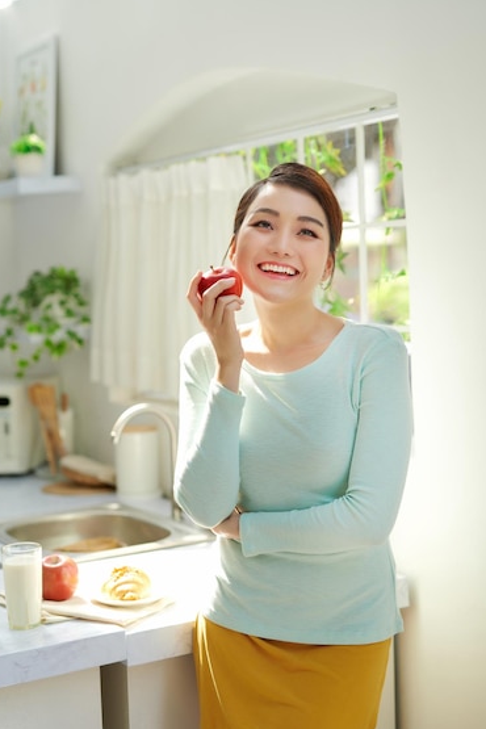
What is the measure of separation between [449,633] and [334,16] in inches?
54.6

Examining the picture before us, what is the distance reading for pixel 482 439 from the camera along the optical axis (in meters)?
2.04

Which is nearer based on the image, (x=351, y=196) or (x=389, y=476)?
(x=389, y=476)

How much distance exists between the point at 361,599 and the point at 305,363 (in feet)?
1.40

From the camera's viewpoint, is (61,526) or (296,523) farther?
(61,526)

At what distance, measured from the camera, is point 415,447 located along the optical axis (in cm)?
221

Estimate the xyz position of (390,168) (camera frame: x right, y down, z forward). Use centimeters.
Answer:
(36, -48, 248)

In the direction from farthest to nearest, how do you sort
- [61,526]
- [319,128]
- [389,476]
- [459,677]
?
[61,526] → [319,128] → [459,677] → [389,476]

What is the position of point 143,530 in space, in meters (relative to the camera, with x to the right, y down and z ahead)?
(-0.29, 0.48, 2.96)

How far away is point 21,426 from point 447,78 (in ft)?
7.14

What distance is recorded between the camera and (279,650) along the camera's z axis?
1.81 m

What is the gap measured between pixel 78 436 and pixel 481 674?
2.06m

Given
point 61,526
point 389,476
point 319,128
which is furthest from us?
point 61,526

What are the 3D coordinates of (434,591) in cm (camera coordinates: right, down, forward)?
(41, 48, 219)

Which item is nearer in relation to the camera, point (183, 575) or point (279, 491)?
point (279, 491)

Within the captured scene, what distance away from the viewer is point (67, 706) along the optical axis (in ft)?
6.29

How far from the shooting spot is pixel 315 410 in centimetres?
179

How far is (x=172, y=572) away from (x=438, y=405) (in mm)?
728

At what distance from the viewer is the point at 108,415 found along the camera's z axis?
11.8ft

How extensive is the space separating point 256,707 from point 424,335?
82cm

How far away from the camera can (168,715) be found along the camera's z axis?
203 centimetres

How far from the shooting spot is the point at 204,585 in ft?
7.36

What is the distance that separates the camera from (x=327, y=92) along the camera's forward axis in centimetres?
252
